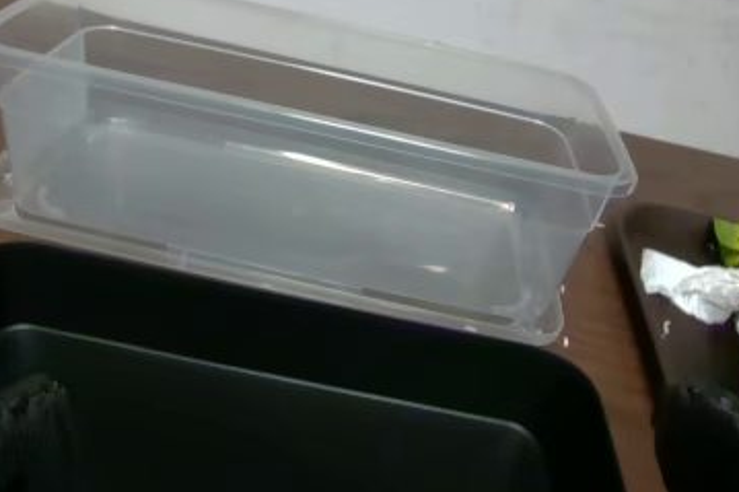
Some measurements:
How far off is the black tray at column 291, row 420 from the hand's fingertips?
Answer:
7.9 inches
